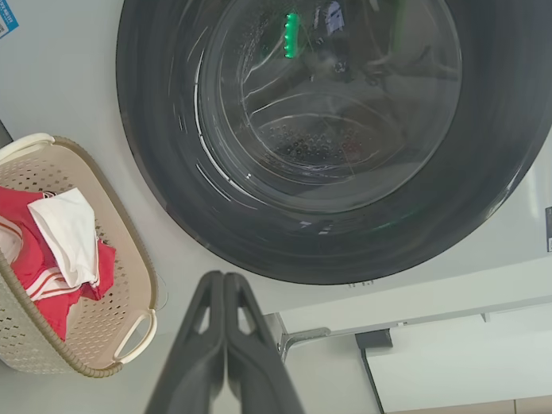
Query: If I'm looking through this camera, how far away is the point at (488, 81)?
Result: 17.5 in
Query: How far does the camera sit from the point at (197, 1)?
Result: 18.0 in
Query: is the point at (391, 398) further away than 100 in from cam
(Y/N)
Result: Y
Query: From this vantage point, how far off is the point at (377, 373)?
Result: 139.4 in
